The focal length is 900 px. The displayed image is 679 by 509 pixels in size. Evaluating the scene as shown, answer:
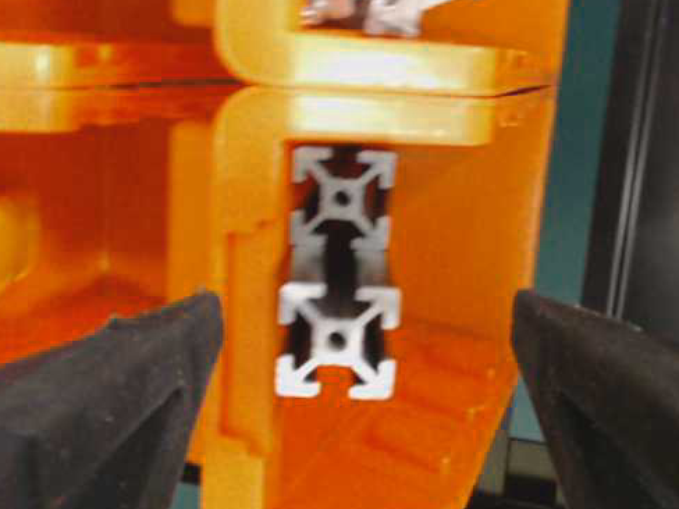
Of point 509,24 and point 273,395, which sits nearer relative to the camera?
point 273,395

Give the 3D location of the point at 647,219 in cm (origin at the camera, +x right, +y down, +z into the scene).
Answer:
(10.9, -1.3, 32.0)

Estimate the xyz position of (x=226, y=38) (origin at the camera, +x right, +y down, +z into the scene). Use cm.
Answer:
(-2.1, -4.0, 17.0)

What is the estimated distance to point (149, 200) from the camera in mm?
356

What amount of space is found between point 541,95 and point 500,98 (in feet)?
0.313

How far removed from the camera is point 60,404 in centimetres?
9.3

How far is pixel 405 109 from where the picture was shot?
17.9 cm

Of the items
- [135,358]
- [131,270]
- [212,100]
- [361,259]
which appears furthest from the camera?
[131,270]

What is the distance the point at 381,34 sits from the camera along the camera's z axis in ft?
0.743

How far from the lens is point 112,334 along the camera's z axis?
12.0 centimetres

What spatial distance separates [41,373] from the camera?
10.3 centimetres

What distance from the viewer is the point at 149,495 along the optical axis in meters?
0.121

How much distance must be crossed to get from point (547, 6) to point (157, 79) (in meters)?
0.134

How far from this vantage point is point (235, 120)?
174 mm

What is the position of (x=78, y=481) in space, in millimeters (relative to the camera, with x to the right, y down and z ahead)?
(-26, 23, 90)

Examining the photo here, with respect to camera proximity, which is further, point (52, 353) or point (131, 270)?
point (131, 270)

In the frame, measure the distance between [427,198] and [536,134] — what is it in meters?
0.045

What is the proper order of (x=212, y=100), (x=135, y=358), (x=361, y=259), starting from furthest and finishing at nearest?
(x=212, y=100) → (x=361, y=259) → (x=135, y=358)

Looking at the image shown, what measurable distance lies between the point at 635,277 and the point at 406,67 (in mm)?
181

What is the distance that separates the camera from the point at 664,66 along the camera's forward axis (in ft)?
1.011

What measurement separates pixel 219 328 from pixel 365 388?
2.7 centimetres

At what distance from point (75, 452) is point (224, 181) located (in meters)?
0.095
